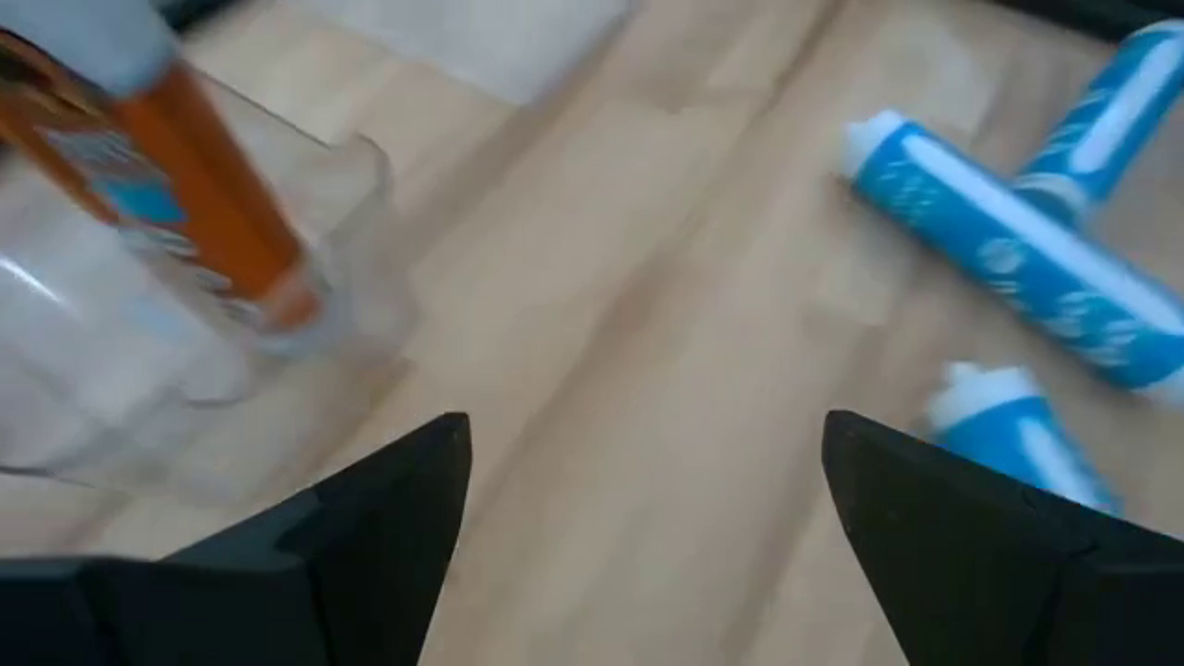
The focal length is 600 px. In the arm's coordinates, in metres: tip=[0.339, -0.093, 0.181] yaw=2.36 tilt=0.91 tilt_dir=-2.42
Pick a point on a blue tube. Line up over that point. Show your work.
Blue tube: pixel (1075, 289)
Going straight down, the gripper lands at: (582, 601)
Offset right in the image ≈ 0.252 m
Offset up in the image ≈ 0.145 m
Image right, in the arm's axes = (cos(yaw), sin(yaw)) = (cos(2.36), sin(2.36)) = (-0.710, 0.704)
Image up, in the arm's axes = (-sin(yaw), cos(yaw)) = (-0.704, -0.710)
Move = offset right · image right + offset up · image up = 0.252 · (-0.710, 0.704) + 0.145 · (-0.704, -0.710) = (-0.281, 0.074) m
New position = tip + move = (0.339, -0.093) + (-0.281, 0.074) = (0.058, -0.019) m
Length of the move = √((-0.281)² + 0.074²) = 0.291 m
Lined up already (within 0.02 m)? 0.291 ≥ 0.02, so no
